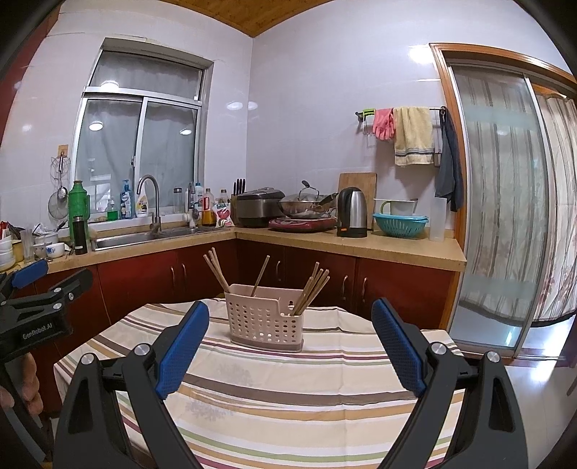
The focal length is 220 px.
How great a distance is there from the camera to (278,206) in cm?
139.2

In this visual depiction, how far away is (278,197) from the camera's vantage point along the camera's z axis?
1.414m

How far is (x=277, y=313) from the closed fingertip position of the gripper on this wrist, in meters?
0.363

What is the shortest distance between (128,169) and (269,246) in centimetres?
124.4

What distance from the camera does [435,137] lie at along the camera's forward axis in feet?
3.070

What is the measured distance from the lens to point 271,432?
26.3 centimetres

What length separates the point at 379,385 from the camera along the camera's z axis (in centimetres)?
35.6

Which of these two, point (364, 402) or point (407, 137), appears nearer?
point (364, 402)

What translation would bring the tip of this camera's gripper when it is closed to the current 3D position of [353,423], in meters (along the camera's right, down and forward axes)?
(0.107, 0.269, 0.142)

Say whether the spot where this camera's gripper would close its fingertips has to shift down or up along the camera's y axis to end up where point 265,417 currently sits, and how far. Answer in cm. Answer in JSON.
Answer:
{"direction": "down", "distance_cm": 26.6}

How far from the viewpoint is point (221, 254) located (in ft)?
3.890

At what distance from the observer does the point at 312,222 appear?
3.760ft

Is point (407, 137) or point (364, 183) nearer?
point (407, 137)

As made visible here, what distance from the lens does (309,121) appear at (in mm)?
1473

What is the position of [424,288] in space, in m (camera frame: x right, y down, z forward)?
(0.474, 0.158, 0.661)

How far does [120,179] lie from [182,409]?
5.229 ft

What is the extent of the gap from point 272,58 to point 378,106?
1246mm

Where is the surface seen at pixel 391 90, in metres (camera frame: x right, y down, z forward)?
(0.651, -0.977, 1.052)

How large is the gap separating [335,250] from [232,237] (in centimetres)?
62.8

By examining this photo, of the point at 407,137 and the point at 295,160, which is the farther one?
the point at 295,160

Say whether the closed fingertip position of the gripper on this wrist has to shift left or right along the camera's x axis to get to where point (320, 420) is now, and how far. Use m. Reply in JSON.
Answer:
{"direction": "right", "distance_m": 0.051}

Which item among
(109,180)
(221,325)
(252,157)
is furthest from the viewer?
(252,157)

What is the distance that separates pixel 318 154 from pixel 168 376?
1.588 meters

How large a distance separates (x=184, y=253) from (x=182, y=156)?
1.065m

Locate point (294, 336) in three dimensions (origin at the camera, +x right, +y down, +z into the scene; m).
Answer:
(0.011, 0.217, 0.485)

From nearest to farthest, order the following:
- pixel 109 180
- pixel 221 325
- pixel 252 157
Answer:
pixel 221 325, pixel 109 180, pixel 252 157

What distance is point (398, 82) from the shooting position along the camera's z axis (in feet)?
3.309
